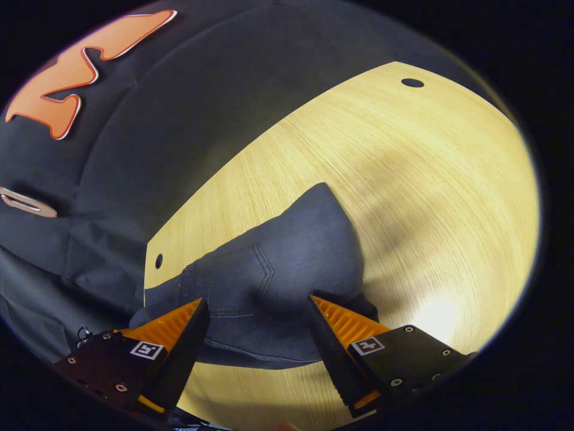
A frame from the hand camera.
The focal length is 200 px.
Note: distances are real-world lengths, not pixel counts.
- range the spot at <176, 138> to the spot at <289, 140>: 23cm.
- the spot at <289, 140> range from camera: 35cm.
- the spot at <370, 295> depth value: 18cm.
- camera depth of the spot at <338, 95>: 33cm.
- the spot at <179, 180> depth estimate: 40cm.
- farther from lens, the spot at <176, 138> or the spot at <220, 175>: The spot at <220, 175>.
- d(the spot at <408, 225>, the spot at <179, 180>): 46cm.
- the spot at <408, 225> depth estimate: 18cm.
